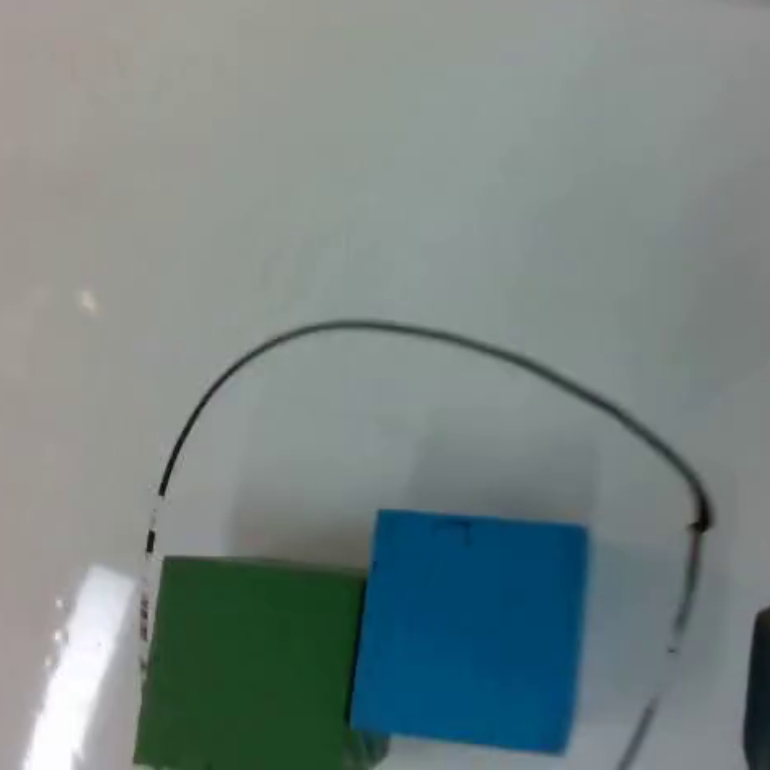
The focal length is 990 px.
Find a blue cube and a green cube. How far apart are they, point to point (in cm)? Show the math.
Blue cube: at (472, 627), depth ≈ 22.1 cm
Green cube: at (248, 659), depth ≈ 23.0 cm
Difference across the image ≈ 5.2 cm
Depth difference = 23.0 - 22.1 = 0.9 cm
Straight-line distance = sqrt(difference across the image^2 + depth difference^2) = sqrt(5.2^2 + 0.9^2) = 5.3 cm
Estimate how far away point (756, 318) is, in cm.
27.4
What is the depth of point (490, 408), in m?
0.284
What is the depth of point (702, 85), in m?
0.288
